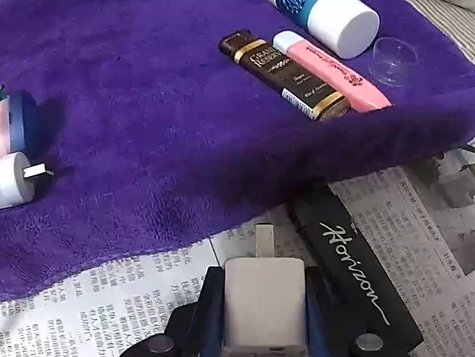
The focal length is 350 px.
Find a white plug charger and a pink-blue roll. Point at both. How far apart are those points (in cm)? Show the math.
White plug charger: at (263, 302), depth: about 10.4 cm
Pink-blue roll: at (5, 127), depth: about 13.2 cm
Difference across the image: about 14.0 cm
Depth difference = 13.2 - 10.4 = 2.8 cm
Straight-line distance = sqrt(difference across the image^2 + depth difference^2) = sqrt(14.0^2 + 2.8^2) = 14.3 cm
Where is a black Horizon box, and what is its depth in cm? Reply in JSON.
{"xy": [352, 271], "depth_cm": 12.2}
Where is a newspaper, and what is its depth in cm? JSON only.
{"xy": [465, 248], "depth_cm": 14.2}
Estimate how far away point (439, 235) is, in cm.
14.5
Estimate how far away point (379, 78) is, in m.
0.19
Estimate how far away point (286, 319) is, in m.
0.10
